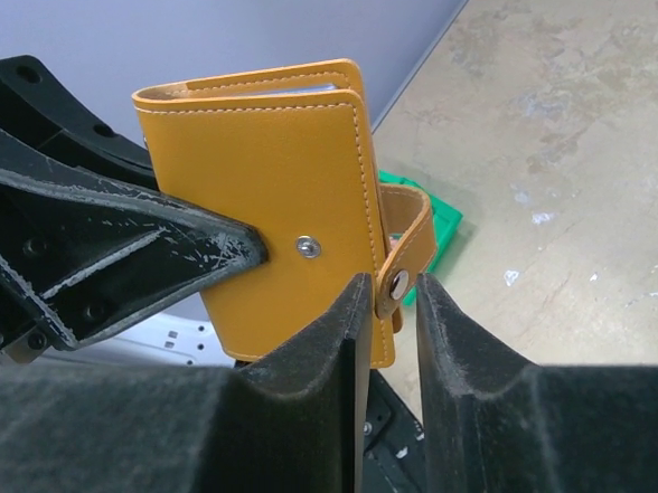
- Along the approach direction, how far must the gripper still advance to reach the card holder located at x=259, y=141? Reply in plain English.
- The axial distance from the jaws to the card holder located at x=259, y=141 is 29 millimeters.
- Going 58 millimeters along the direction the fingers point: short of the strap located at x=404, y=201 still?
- no
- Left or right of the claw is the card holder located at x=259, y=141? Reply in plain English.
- The side of the gripper that the card holder located at x=259, y=141 is on is the left.
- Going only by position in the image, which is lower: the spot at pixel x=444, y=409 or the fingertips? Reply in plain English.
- The spot at pixel x=444, y=409 is lower in the image.
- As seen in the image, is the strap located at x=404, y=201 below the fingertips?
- No.
